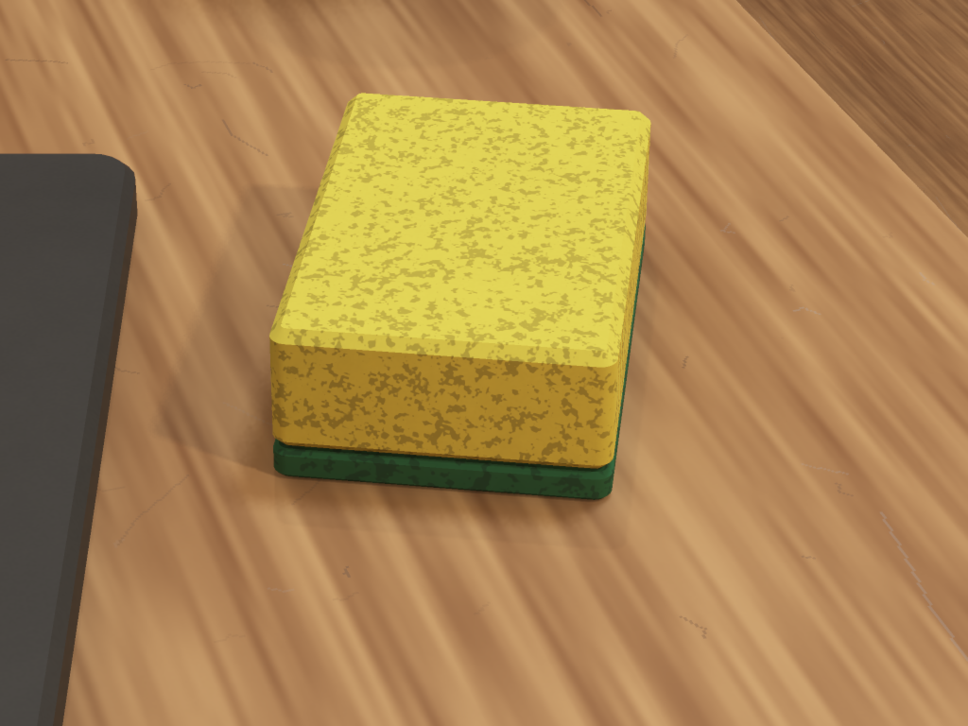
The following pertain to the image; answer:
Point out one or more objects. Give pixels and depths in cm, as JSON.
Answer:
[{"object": "sponge", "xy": [464, 299], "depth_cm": 49.2}]

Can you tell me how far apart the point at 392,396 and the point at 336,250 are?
3.4cm

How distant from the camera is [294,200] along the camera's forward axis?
0.58 metres

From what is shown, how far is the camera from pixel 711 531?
0.49m

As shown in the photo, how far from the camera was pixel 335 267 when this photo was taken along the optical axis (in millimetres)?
500

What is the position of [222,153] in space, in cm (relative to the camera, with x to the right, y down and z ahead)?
(-5.6, -4.5, 59.9)

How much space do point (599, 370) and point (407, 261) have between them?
1.80 inches

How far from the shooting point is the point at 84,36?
0.65m

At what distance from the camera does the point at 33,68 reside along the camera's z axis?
2.070 ft

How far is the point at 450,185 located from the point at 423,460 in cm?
6.0

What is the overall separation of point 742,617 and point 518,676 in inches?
1.59

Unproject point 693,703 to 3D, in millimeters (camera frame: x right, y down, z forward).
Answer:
(33, 54, 447)

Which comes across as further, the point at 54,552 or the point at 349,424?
the point at 349,424

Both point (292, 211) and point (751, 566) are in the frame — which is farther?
point (292, 211)

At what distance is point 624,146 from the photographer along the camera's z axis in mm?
539

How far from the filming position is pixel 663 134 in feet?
2.00

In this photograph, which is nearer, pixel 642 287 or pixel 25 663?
pixel 25 663

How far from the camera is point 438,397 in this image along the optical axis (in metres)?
0.48
